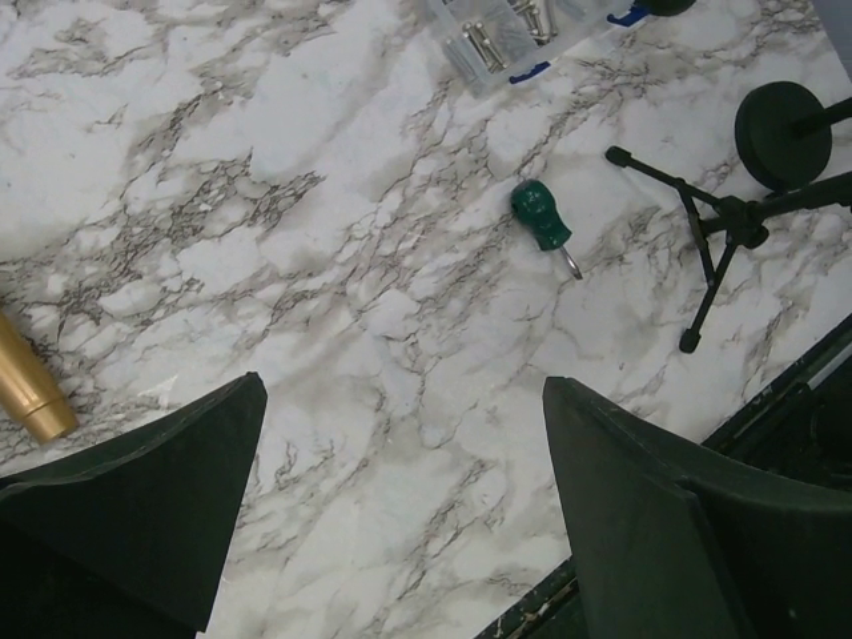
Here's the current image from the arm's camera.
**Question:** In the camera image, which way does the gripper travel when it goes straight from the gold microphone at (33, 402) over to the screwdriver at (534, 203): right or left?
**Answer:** right

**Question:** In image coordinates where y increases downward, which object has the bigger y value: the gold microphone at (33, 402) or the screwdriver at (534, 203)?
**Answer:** the gold microphone

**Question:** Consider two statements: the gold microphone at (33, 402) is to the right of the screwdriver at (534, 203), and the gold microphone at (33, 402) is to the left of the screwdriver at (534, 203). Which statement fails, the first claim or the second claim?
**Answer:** the first claim

